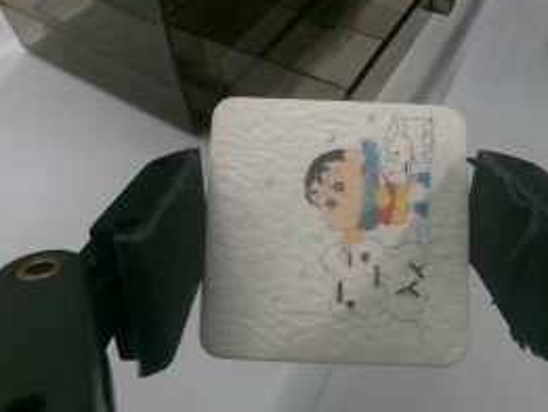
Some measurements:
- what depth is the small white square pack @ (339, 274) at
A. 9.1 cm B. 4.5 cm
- A
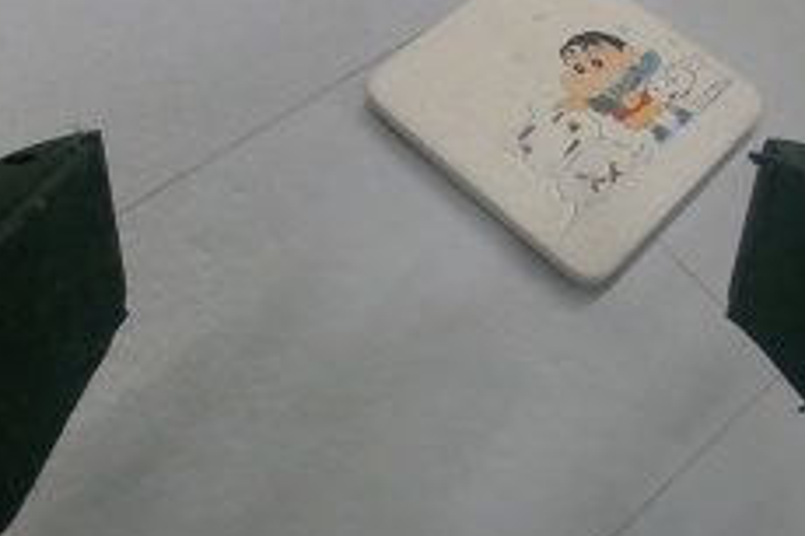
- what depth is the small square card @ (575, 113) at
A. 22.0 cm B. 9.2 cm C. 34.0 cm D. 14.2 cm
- D
